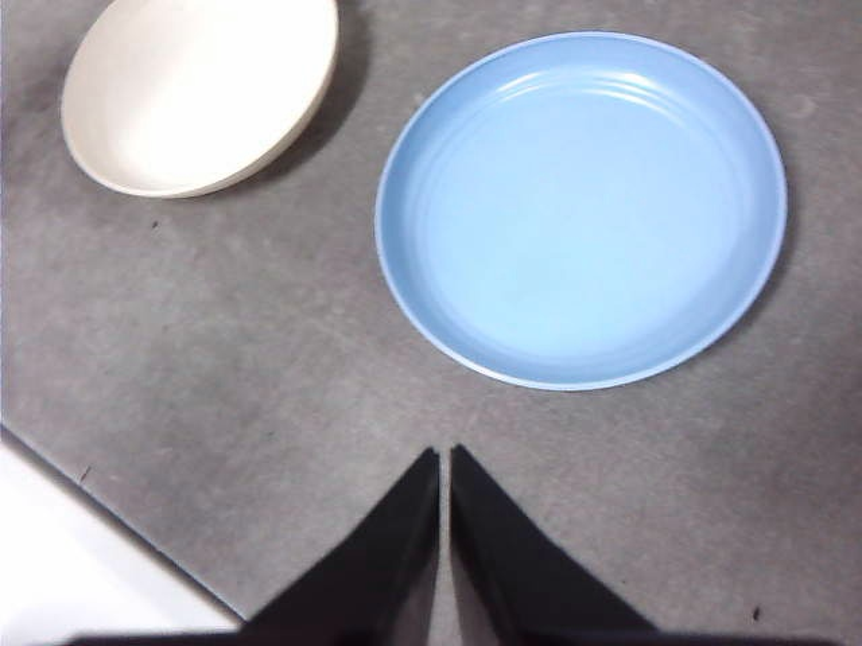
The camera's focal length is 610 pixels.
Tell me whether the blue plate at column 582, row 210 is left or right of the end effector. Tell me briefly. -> Right, judging by the image.
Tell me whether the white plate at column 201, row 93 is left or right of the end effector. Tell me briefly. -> Left, judging by the image.
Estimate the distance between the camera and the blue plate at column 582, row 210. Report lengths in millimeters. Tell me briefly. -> 324 mm or so.
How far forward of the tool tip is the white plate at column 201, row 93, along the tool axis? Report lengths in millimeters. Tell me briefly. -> Looks like 338 mm.
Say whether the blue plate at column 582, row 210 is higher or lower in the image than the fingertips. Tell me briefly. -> In the image, the blue plate at column 582, row 210 appears higher than the fingertips.
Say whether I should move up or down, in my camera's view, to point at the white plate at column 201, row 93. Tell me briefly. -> Up, toward the white plate at column 201, row 93.
